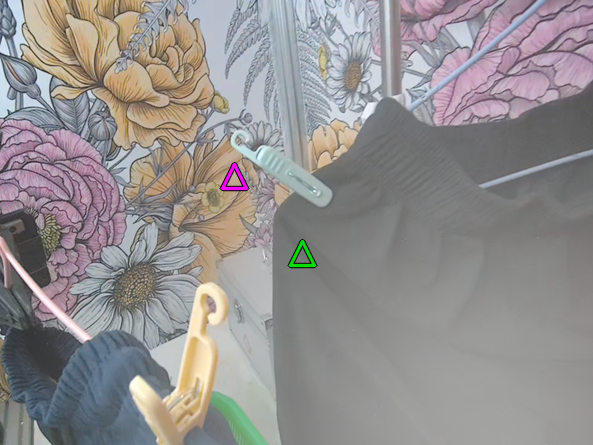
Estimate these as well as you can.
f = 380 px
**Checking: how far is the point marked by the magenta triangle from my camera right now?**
86.9 centimetres

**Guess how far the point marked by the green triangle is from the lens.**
28.3 centimetres

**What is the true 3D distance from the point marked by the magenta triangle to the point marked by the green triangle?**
61.6 centimetres

